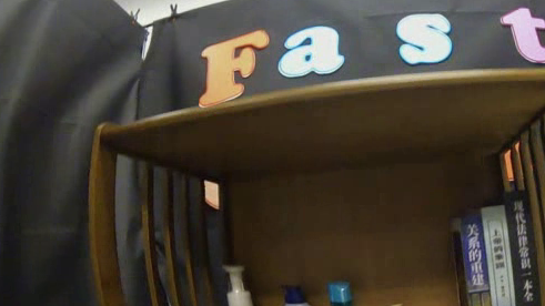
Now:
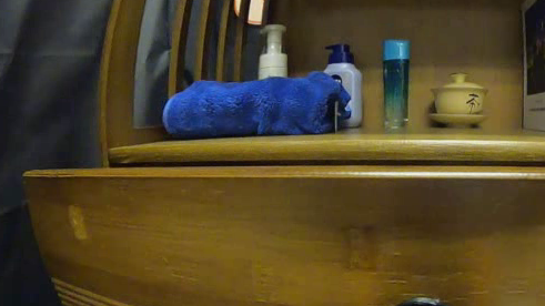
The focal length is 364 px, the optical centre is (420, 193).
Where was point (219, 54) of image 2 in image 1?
[193, 303]
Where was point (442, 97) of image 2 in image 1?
out of view
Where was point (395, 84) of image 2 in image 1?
out of view
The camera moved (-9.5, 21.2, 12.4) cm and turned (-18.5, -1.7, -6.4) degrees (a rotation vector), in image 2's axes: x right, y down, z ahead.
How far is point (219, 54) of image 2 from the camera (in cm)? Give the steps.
In image 1: (193, 303)
Lens distortion: too large to triangulate
Depth by eye ≈ 40.1 cm
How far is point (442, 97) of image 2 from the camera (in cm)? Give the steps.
In image 1: out of view, so can't triangulate
Depth by eye ≈ 50.2 cm
